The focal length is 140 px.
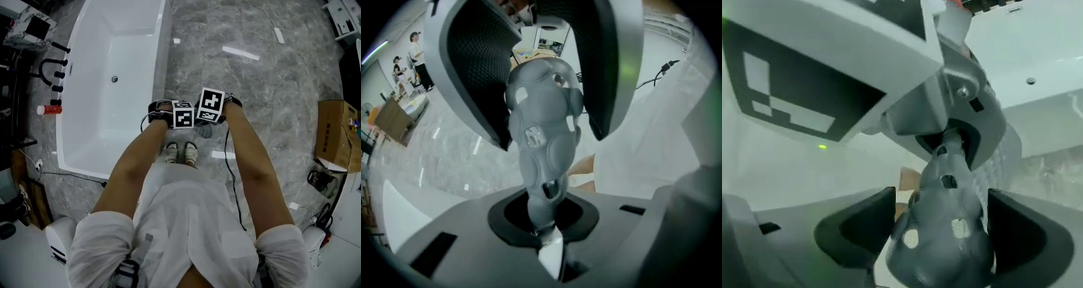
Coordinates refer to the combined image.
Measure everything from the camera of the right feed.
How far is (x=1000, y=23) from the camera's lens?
1.591 feet

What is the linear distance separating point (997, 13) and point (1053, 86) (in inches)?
21.89

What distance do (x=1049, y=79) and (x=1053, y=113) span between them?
0.54 m

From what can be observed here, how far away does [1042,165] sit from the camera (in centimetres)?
56.4

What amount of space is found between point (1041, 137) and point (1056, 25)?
68.4cm

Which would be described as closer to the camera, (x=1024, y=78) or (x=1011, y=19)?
(x=1011, y=19)

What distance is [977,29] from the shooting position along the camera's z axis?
22.11 inches

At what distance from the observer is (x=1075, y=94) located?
186 millimetres

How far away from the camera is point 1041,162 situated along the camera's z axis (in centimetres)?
57.2

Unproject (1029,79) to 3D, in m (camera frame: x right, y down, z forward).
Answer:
(0.766, -0.387, 0.595)

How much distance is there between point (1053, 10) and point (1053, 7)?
0.087 feet

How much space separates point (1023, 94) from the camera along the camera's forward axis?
2.058 ft

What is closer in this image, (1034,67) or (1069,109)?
(1069,109)

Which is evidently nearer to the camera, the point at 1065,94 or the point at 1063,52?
the point at 1065,94

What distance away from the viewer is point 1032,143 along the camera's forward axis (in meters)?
0.49

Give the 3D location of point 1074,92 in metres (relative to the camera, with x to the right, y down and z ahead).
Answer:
(0.431, -0.117, 0.183)

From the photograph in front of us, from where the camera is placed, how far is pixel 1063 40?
0.35 m
